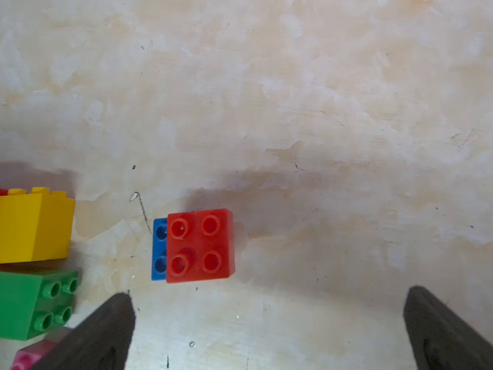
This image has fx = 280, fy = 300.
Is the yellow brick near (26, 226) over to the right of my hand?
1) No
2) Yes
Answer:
1) No
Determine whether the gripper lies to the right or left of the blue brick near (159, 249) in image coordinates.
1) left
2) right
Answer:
2) right
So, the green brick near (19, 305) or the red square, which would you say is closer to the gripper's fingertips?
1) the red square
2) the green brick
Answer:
1) the red square
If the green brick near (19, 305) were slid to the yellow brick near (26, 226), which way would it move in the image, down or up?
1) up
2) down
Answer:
1) up
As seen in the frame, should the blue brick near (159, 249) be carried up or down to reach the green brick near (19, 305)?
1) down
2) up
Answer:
1) down
